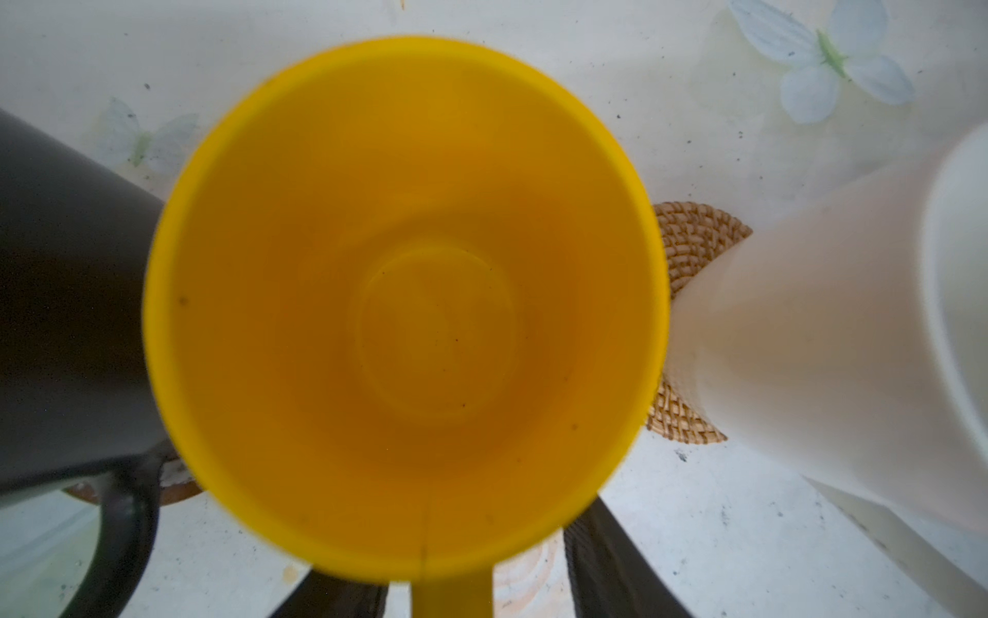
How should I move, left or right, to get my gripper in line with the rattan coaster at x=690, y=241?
Right.

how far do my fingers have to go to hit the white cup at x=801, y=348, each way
Right by 75 millimeters / up by 42 millimeters / forward by 4 millimeters.

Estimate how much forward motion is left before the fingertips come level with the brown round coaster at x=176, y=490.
About 26 millimeters.

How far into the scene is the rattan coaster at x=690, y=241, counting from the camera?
About 170 millimeters.

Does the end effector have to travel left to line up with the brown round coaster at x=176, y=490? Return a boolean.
True

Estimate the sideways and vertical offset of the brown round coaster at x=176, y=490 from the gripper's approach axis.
Left by 113 millimeters / down by 31 millimeters.

